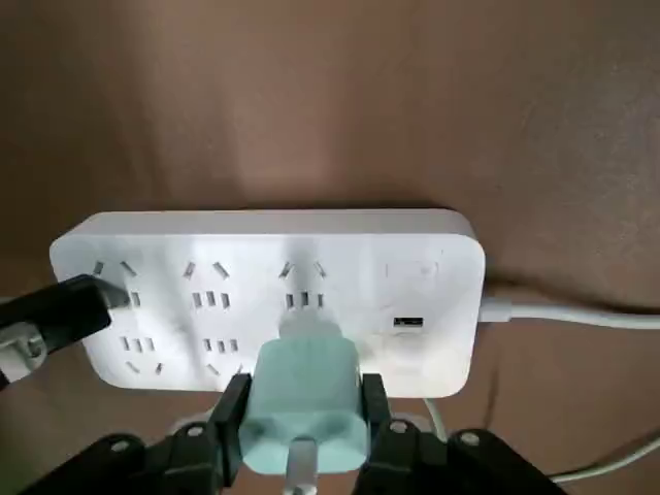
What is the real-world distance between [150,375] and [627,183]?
0.235 metres

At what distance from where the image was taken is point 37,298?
15.8 cm

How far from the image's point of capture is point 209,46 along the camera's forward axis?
15.3 centimetres

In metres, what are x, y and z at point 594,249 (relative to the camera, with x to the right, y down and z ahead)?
(0.121, 0.000, 0.182)

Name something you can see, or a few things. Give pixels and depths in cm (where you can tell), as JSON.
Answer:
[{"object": "phone charger", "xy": [303, 406], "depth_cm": 12.7}, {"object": "power strip", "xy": [411, 264], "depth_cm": 15.8}, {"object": "USB port", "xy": [407, 322], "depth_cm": 17.0}, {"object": "thick white cord", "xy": [588, 317]}]

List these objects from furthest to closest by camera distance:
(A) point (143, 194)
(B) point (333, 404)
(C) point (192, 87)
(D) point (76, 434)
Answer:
(D) point (76, 434) → (A) point (143, 194) → (C) point (192, 87) → (B) point (333, 404)

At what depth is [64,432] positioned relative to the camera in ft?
0.855

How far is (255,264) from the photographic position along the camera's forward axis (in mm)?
163

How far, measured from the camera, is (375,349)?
0.178m

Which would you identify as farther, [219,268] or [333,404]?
[219,268]

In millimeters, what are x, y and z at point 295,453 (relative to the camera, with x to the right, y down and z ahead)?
(-11, 63, 123)

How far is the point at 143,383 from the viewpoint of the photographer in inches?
7.79

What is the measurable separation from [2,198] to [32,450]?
18.7 centimetres

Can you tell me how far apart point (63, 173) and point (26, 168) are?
17 mm

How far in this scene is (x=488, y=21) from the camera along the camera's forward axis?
14.4 centimetres

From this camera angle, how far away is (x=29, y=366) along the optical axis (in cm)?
14.7

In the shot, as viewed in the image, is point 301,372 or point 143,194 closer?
point 301,372

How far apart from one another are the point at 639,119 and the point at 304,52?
13.4cm
